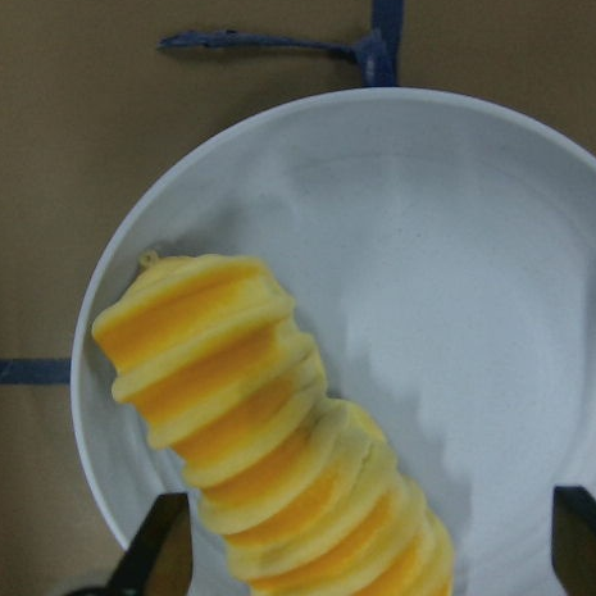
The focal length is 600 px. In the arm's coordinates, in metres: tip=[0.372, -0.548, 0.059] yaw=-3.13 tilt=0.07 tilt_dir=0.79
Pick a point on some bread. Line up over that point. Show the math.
Bread: pixel (258, 417)
Where the gripper would land: (365, 466)
Offset right in the picture ≈ -0.031 m
Offset up in the picture ≈ 0.018 m
Picture right, in the arm's axes = (cos(yaw), sin(yaw)) = (cos(-3.13), sin(-3.13)) = (-1.000, -0.012)
Picture up, in the arm's axes = (-sin(yaw), cos(yaw)) = (0.012, -1.000)
Move = offset right · picture right + offset up · picture up = -0.031 · (-1.000, -0.012) + 0.018 · (0.012, -1.000) = (0.031, -0.018) m
Goal = tip + move = (0.372, -0.548) + (0.031, -0.018) = (0.403, -0.566) m
Length of the move = √(0.031² + (-0.018)²) = 0.036 m
Lined up before moving (within 0.02 m)? 0.036 ≥ 0.02, so no
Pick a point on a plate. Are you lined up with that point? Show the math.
Plate: pixel (526, 303)
Where the gripper would land: (365, 466)
Offset right in the picture ≈ 0.055 m
Offset up in the picture ≈ 0.043 m
Picture right, in the arm's axes = (cos(yaw), sin(yaw)) = (cos(-3.13), sin(-3.13)) = (-1.000, -0.012)
Picture up, in the arm's axes = (-sin(yaw), cos(yaw)) = (0.012, -1.000)
Move = offset right · picture right + offset up · picture up = 0.055 · (-1.000, -0.012) + 0.043 · (0.012, -1.000) = (-0.054, -0.044) m
Goal = tip + move = (0.372, -0.548) + (-0.054, -0.044) = (0.318, -0.592) m
Length of the move = √((-0.054)² + (-0.044)²) = 0.070 m
Lined up (within 0.02 m)? 0.070 ≥ 0.02, so no
